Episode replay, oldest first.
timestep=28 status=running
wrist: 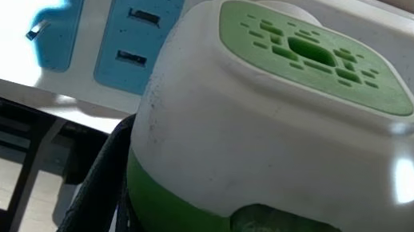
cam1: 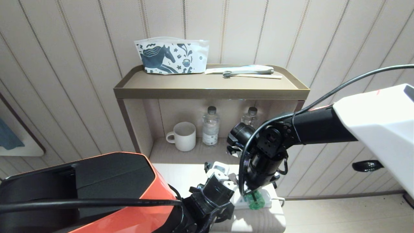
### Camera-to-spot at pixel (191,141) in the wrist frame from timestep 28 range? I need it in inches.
3.4

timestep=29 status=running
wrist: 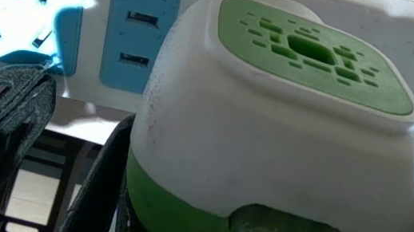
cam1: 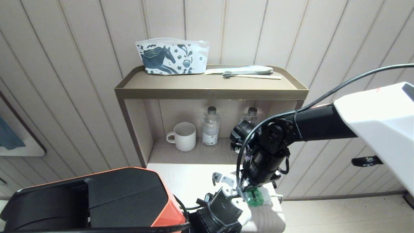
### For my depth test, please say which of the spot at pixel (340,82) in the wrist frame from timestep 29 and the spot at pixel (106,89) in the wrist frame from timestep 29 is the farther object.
spot at pixel (106,89) in the wrist frame from timestep 29

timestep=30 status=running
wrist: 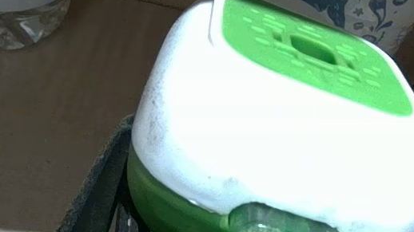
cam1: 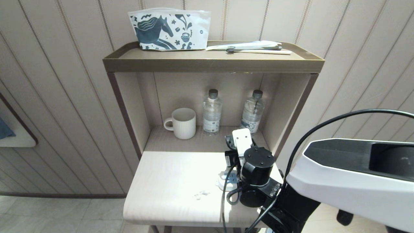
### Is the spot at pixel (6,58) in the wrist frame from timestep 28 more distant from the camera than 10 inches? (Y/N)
N.

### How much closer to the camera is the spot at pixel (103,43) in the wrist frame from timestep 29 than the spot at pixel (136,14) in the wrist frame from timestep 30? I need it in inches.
4.7

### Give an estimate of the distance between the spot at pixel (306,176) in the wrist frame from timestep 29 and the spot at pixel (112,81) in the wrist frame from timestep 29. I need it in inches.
3.7

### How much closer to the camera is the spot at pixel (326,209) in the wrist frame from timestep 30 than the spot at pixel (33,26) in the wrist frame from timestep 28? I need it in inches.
3.4

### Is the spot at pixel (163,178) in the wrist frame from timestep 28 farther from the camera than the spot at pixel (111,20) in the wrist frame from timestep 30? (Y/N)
N.

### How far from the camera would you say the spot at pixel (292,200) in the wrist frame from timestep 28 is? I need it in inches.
3.3

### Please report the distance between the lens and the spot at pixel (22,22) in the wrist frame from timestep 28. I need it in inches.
6.6

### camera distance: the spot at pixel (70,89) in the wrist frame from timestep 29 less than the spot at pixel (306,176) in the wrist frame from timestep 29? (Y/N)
N.

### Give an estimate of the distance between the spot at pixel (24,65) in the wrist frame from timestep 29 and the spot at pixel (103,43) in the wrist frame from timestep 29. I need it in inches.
0.9

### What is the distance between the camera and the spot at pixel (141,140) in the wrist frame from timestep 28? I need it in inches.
3.7

